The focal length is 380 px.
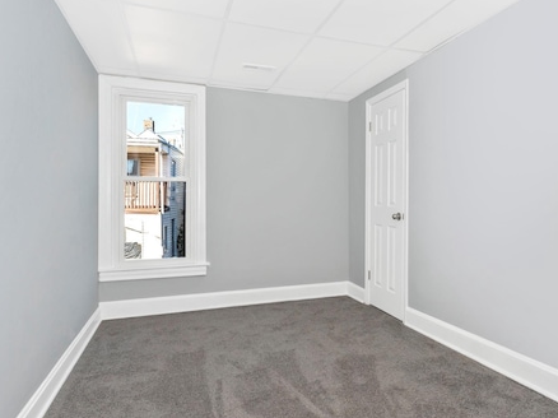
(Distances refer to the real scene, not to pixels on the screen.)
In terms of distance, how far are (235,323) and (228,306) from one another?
1.97 ft

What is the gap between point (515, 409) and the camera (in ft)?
6.41

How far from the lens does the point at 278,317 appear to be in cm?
380

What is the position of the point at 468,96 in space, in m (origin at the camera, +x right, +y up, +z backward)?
(1.44, 0.85, -2.77)

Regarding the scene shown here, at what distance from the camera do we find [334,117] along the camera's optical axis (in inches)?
185

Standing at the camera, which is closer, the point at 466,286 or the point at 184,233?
the point at 466,286

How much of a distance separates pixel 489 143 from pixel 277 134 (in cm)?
248

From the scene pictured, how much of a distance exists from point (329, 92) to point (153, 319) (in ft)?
10.2

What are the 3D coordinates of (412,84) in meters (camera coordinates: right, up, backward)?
(1.24, 1.14, -3.43)

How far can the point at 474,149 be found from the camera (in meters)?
2.71

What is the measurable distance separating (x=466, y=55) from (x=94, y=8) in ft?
8.63

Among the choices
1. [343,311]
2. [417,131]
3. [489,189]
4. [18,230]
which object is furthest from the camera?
[343,311]

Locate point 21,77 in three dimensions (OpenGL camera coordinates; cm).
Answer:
(-124, 64, -200)

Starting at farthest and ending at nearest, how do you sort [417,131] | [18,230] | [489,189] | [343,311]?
[343,311] > [417,131] > [489,189] > [18,230]

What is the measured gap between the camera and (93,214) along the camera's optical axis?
370 centimetres

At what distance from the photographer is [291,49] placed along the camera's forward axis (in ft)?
10.5

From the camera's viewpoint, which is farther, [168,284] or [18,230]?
[168,284]

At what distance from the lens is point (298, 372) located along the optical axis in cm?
256

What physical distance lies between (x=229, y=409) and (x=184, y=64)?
293 cm

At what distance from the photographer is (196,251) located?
4260 mm

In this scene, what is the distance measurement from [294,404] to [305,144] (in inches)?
122

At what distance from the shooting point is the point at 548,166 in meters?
2.14

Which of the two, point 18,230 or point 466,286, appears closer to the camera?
point 18,230
